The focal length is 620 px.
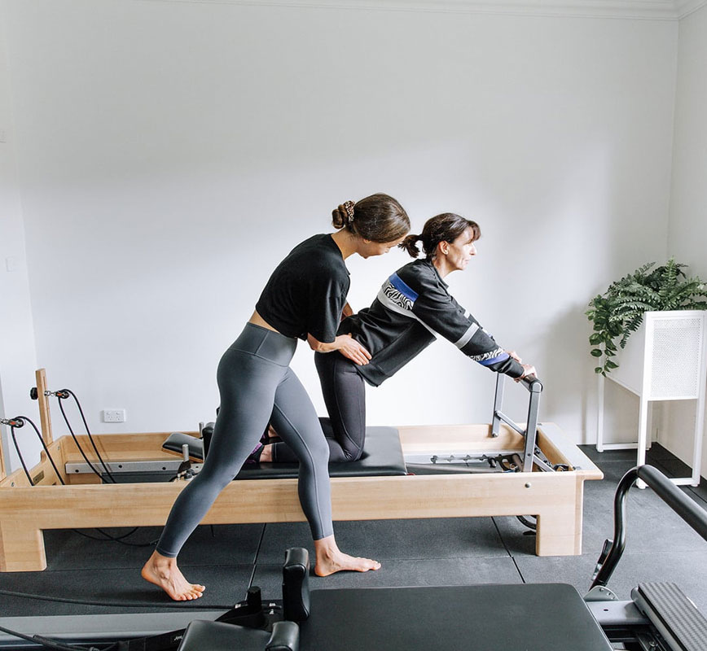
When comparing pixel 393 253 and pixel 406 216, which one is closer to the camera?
pixel 406 216

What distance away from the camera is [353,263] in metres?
3.39

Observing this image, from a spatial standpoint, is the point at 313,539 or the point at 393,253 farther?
the point at 393,253

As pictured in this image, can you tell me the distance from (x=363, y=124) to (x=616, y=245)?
1.53 metres

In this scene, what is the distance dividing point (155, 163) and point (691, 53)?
9.21ft

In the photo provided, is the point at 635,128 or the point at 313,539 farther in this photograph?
the point at 635,128

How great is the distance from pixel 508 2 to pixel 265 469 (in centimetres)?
262

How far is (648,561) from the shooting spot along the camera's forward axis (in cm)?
230

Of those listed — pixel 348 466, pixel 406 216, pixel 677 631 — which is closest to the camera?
pixel 677 631

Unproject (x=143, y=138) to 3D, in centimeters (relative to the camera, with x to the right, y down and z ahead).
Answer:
(-110, -98, 324)

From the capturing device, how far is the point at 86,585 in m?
2.20

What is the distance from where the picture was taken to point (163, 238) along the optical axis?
3336 mm

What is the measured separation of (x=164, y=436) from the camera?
293cm

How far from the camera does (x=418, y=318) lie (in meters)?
2.35

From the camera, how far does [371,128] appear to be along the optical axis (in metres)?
3.28

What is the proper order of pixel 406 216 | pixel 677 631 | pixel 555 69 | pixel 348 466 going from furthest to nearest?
1. pixel 555 69
2. pixel 348 466
3. pixel 406 216
4. pixel 677 631

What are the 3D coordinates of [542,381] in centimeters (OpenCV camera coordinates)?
(107, 32, 352)

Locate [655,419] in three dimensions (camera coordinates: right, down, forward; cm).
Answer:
(172, 54, 354)

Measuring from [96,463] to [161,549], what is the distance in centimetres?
99

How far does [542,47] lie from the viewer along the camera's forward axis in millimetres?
3246

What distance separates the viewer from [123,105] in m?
3.21

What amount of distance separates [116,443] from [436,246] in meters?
1.76

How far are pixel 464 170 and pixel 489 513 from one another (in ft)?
6.10
